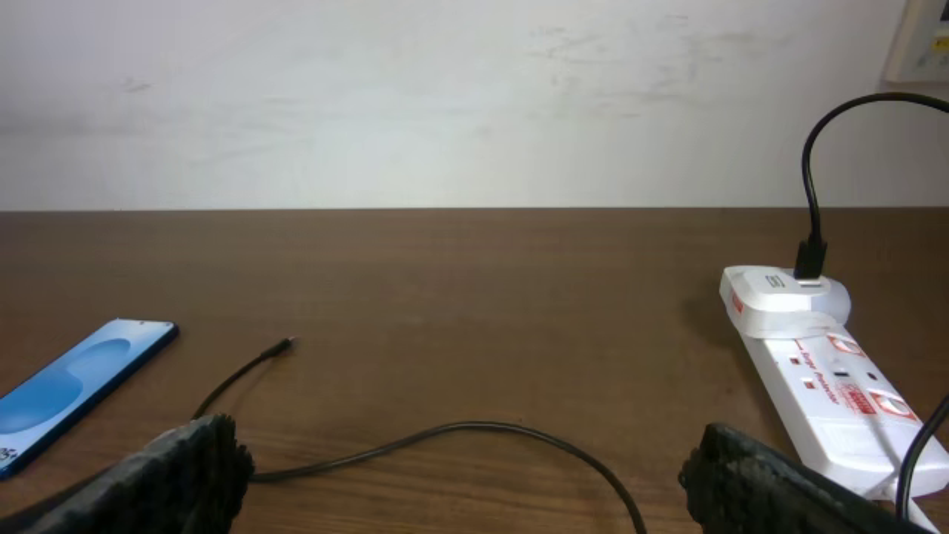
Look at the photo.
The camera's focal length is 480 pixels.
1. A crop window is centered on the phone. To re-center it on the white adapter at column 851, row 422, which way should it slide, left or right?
right
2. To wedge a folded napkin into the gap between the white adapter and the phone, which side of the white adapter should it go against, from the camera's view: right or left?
left
